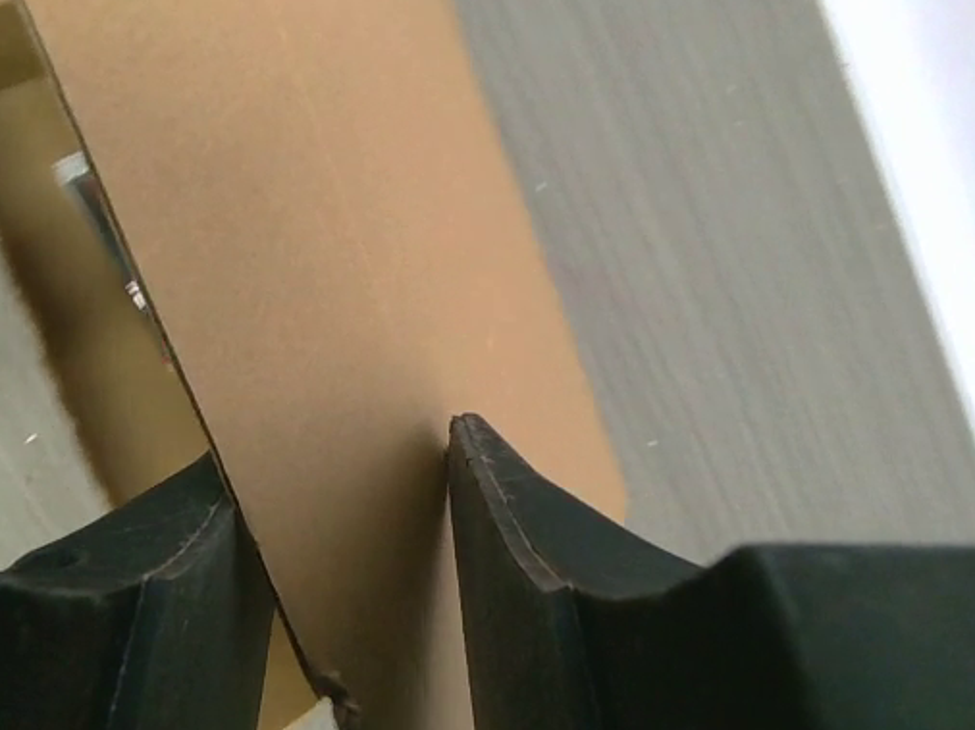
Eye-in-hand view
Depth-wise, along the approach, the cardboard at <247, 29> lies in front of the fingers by four centimetres.
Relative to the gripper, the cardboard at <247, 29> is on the left.
